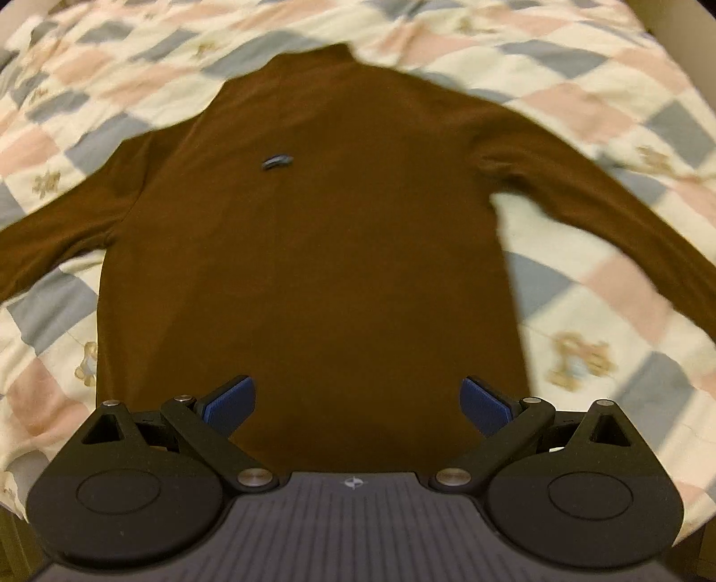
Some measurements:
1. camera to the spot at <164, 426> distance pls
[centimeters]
~8.0 centimeters
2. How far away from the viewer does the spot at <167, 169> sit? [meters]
~0.311 meters
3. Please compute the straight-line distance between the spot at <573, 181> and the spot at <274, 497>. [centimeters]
~36.3 centimeters
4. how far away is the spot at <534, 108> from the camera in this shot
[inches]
~12.6 inches
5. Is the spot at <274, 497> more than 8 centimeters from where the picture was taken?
no
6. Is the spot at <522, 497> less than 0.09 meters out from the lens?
yes
